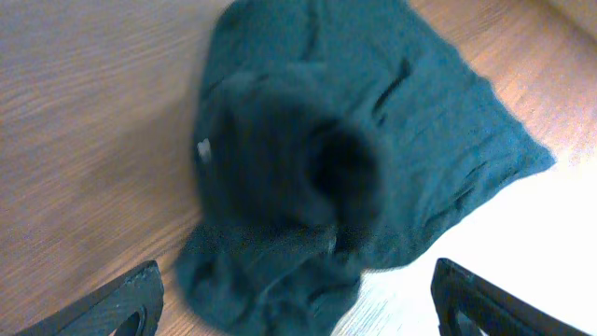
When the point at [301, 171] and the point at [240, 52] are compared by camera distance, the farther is the point at [240, 52].
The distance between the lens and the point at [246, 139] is 17 cm.
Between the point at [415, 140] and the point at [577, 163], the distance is 24 cm.
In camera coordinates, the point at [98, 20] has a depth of 27 cm.
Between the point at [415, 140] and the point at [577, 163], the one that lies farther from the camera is the point at [577, 163].
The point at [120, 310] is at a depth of 7 cm.
